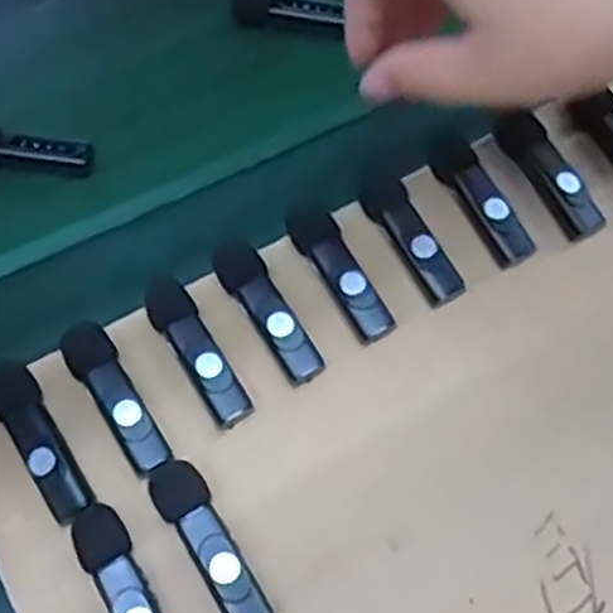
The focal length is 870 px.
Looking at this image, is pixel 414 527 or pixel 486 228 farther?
pixel 486 228

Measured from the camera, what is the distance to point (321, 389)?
1.110ft

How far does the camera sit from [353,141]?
1.329 ft

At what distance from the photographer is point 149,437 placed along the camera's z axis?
0.321 meters

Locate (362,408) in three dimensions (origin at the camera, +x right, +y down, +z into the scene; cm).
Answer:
(2.1, 3.9, 33.7)

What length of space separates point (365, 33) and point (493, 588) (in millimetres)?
205

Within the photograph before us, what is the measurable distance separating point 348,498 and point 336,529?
12 mm

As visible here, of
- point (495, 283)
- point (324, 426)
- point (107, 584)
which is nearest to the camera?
point (107, 584)

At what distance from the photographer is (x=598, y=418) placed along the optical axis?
34.7 cm

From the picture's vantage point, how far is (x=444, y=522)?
0.325 m

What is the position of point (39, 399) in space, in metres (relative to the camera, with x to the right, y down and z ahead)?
(-0.102, 0.035, 0.327)

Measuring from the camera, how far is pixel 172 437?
1.066 ft

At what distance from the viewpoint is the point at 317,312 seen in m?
0.350

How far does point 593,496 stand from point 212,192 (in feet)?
0.702

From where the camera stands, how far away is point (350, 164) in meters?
0.394

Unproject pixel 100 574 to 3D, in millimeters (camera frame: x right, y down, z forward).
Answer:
(-72, 93, 300)

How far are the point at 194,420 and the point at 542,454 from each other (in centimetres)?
13.2

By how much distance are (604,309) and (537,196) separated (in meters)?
0.056

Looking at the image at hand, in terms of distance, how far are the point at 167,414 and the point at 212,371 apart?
24mm

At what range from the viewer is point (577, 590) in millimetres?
319

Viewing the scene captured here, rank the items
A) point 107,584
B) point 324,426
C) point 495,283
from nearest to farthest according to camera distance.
point 107,584 → point 324,426 → point 495,283

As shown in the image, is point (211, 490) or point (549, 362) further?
point (549, 362)

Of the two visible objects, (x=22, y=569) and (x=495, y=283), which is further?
(x=495, y=283)
